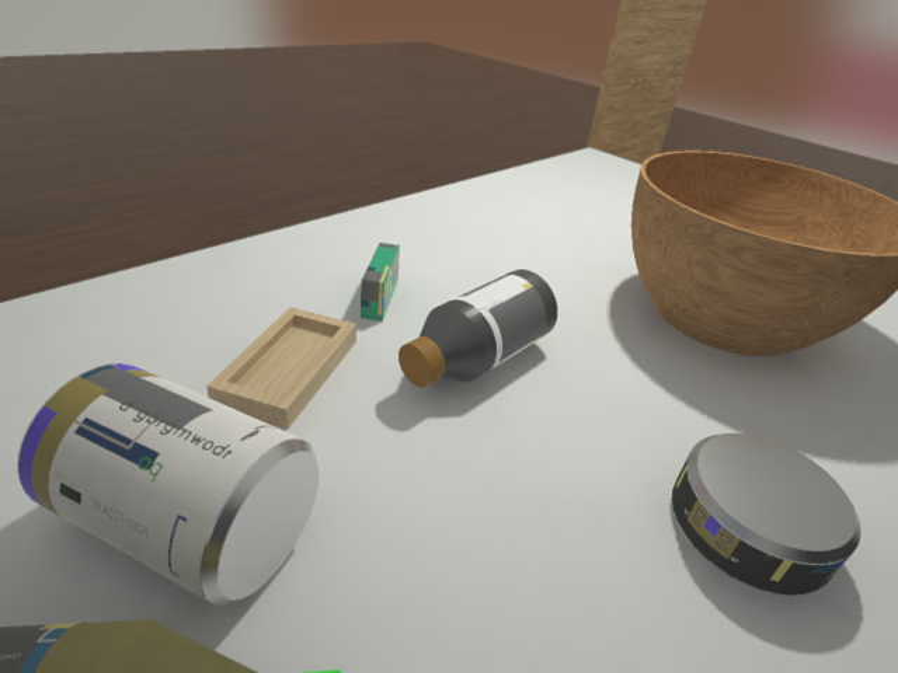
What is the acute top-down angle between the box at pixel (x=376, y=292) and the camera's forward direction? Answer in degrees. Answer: 2 degrees.
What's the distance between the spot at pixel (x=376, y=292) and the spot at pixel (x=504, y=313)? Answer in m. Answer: 0.11 m.
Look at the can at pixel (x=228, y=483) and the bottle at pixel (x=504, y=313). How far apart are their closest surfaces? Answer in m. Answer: 0.10 m.
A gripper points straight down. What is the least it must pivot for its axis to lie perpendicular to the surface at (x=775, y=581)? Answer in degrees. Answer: 90 degrees.
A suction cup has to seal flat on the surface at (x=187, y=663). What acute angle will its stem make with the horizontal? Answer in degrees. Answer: 54 degrees.
